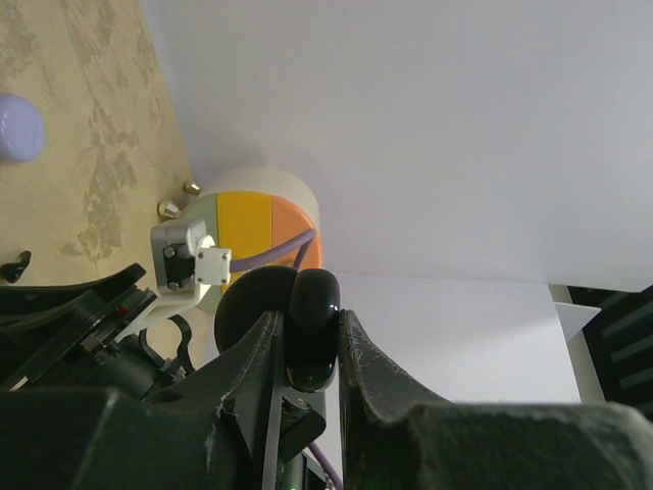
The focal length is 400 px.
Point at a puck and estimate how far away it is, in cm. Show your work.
Location: (18, 127)
Endpoints: (22, 98), (22, 161)
Span in the image = 161 − 98 = 63 px
Physical span ≈ 4.7 cm
Distance from the camera = focal length × physical span / span in the image = 400 × 4.7 / 63 = 29.8 cm
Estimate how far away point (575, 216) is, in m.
0.884
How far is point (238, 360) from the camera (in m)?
0.092
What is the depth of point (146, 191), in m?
0.559
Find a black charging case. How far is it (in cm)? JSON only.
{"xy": [314, 294], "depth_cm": 14.2}
